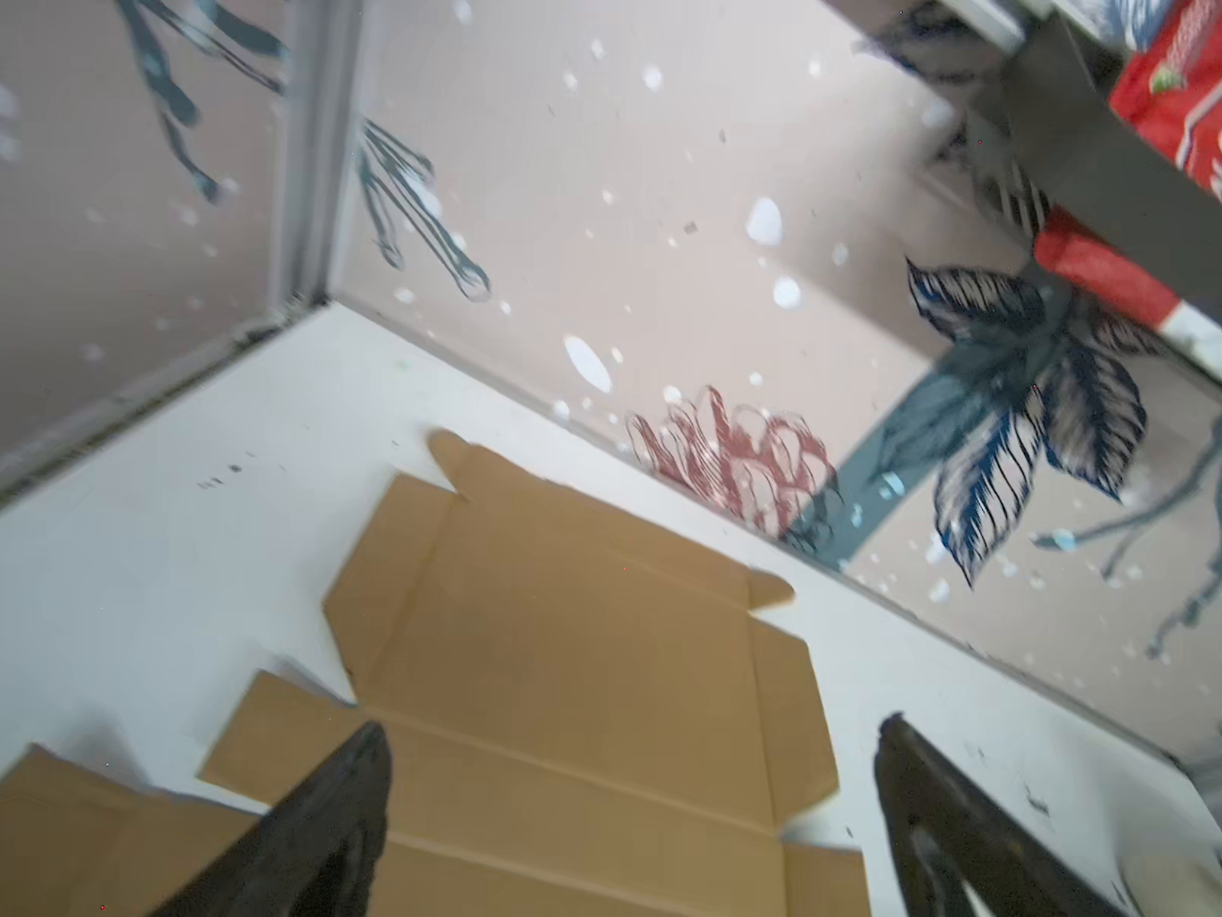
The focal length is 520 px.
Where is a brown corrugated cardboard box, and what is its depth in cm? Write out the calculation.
Pixel: (599, 714)
Endpoints: (337, 640), (863, 872)
Size in pixels = √((863 - 337)² + (872 - 640)²) = 575 px
True size ≈ 37.0 cm
Depth = focal length · true size / size in pixels = 520 · 37.0 / 575 = 33.5 cm
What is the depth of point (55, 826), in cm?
19.4
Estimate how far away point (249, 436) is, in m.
0.349
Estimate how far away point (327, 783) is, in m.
0.077
